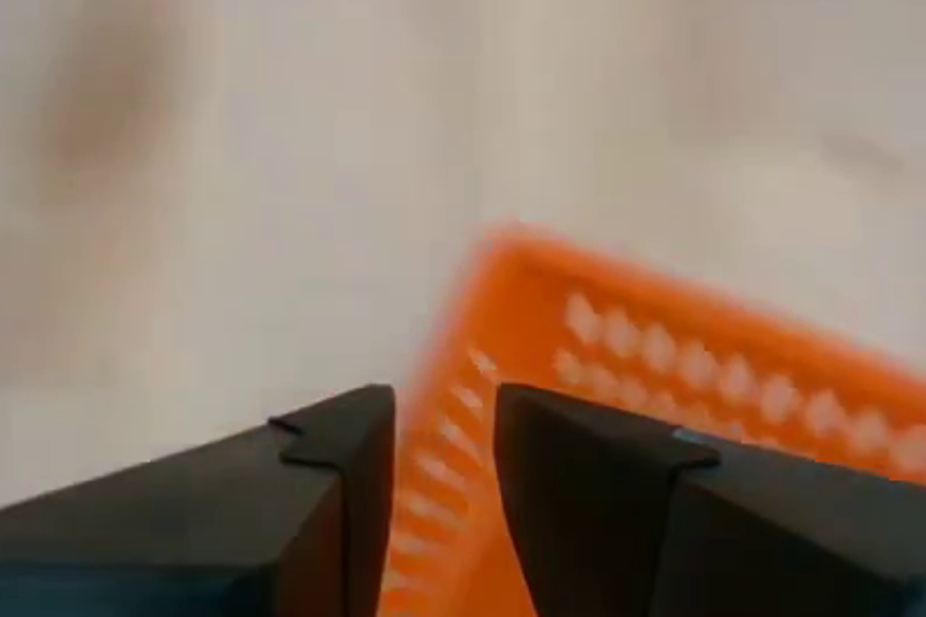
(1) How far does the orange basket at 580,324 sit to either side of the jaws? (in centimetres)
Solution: 4.0 cm right
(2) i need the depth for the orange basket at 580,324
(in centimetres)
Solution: about 18.5 cm
